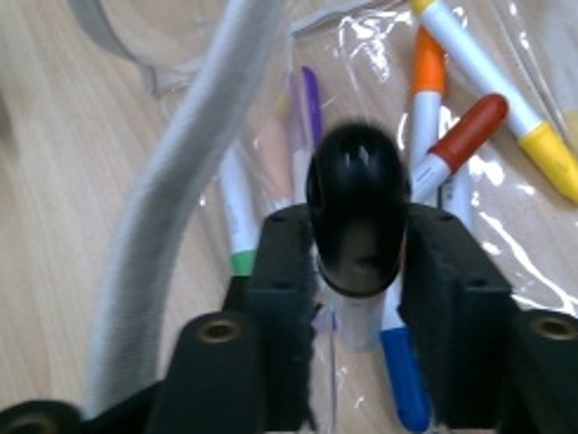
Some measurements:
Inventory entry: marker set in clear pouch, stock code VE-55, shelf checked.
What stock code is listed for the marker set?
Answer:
The stock code listed is VE-55.
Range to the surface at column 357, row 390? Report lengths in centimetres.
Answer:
24.4 cm.
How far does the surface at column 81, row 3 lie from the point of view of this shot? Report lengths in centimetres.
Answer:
17.6 cm.
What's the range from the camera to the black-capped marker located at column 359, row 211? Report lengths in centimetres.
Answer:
8.5 cm.
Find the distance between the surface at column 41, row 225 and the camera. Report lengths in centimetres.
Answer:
27.1 cm.
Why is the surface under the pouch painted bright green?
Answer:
It isn't green; the surface is a light wood color.
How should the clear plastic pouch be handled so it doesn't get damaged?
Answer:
Lift it gently and keep sharp objects away, since thin clear plastic can tear or get punctured.
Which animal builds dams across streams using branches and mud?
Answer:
Beavers build dams across streams using branches and mud.
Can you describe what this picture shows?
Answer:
A dark gripper holds a marker above a clear plastic pouch with several colorful markers, with a gray cord-like strip on the left and a light wood-look surface underneath.
